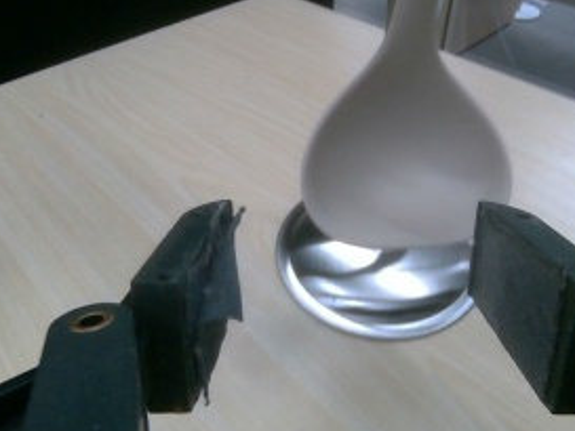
Let me know the depth of point x=258, y=371. (in centimetres) Format: JSON -> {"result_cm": 26.8}
what is distance of point x=258, y=72 to the camera
(in centimetres) Format: JSON -> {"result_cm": 50.5}
How far is point x=34, y=314 from me, looking through this camera (centimetres)? Format: JSON -> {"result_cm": 30.1}
how far apart point x=439, y=280 and point x=474, y=396
(in centimetres) Format: JSON -> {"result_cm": 7.5}
